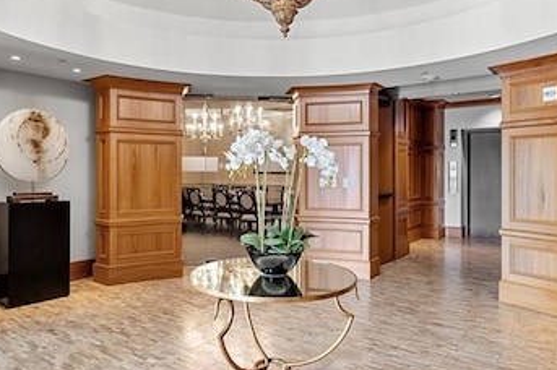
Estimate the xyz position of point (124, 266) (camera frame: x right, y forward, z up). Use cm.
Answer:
(-202, 591, -106)

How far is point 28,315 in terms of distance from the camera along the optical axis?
455 cm

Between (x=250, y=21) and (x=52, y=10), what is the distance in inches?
91.1

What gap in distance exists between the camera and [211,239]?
10.1 meters

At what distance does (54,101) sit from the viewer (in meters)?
5.82

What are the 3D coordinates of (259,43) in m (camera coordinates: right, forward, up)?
(-0.26, 5.70, 1.77)

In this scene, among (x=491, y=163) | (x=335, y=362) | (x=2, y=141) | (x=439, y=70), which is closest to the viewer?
(x=335, y=362)

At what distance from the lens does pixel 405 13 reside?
17.6ft

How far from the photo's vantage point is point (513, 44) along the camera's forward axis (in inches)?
174

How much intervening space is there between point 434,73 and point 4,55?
487 cm

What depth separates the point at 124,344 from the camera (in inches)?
150

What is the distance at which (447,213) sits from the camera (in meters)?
10.8

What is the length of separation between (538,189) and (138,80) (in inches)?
192

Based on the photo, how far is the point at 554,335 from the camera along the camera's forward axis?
170 inches

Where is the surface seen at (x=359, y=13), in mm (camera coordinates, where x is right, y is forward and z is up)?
(950, 5539, 2044)

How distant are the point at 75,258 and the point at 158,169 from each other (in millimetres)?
1651

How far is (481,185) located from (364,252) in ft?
19.2

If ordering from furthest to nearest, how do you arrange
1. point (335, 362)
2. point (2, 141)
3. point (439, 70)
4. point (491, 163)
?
1. point (491, 163)
2. point (439, 70)
3. point (2, 141)
4. point (335, 362)

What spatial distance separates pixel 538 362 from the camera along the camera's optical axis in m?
3.66

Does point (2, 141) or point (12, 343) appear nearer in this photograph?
point (12, 343)

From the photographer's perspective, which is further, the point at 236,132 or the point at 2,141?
the point at 236,132

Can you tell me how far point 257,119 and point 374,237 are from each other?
527 centimetres

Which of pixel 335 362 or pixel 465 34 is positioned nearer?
pixel 335 362
